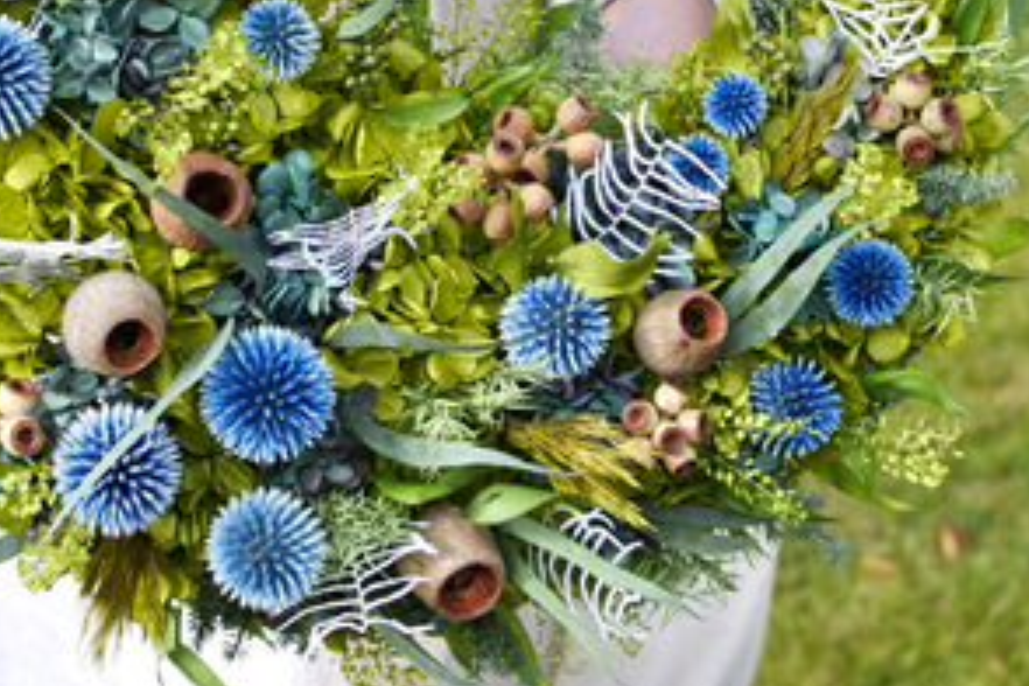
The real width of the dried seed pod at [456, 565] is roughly 3.5 centimeters.
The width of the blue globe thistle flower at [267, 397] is 3.9 centimeters.
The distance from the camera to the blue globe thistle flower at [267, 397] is 84.1 centimeters.
